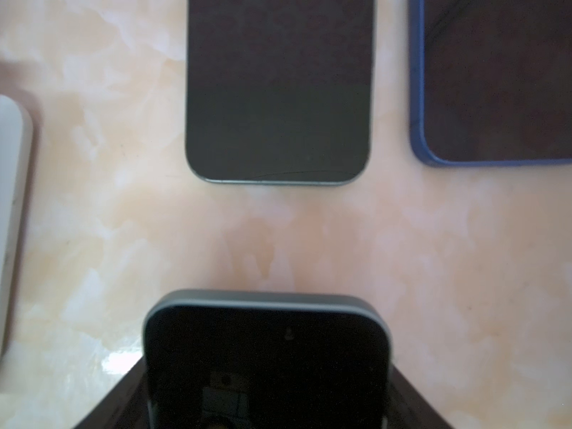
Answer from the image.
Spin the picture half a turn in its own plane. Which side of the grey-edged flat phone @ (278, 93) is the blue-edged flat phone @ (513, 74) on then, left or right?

Left

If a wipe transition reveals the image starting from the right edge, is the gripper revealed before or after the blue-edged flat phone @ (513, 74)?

After

